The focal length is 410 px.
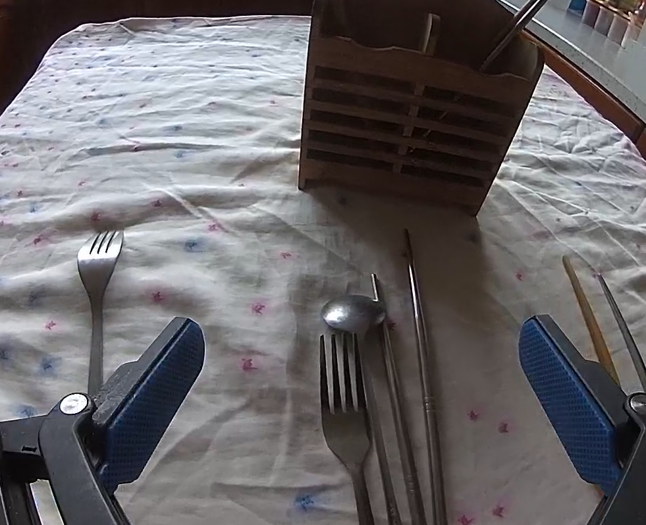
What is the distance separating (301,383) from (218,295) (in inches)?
2.73

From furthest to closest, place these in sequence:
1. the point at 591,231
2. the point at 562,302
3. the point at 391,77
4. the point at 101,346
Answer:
the point at 591,231, the point at 562,302, the point at 391,77, the point at 101,346

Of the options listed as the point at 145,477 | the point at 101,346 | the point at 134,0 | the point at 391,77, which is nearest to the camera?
the point at 145,477

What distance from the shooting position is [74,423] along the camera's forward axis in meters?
0.067

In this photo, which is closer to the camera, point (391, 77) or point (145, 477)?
point (145, 477)

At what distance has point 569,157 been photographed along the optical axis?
380 mm

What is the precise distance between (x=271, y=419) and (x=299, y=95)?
0.319 meters

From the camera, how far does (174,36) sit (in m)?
0.462

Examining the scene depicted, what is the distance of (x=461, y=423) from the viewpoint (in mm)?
192

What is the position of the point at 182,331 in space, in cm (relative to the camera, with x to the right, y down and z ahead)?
(-3.9, 2.0, 10.7)

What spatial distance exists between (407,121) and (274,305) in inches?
5.58

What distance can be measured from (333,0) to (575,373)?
23.5cm

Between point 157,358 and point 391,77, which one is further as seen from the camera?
point 391,77

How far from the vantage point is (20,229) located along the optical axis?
232mm

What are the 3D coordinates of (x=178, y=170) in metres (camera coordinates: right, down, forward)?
(-0.112, -0.068, 0.293)

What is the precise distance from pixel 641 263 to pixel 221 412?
1.151 feet

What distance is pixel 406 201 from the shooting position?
299 millimetres

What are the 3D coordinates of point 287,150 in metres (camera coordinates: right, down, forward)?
(-0.030, -0.091, 0.324)

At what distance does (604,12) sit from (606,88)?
55.5 centimetres

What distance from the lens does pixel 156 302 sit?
21.8 centimetres

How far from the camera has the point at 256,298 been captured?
0.230m

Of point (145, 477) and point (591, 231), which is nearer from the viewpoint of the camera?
point (145, 477)

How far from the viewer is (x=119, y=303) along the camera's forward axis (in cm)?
21.3
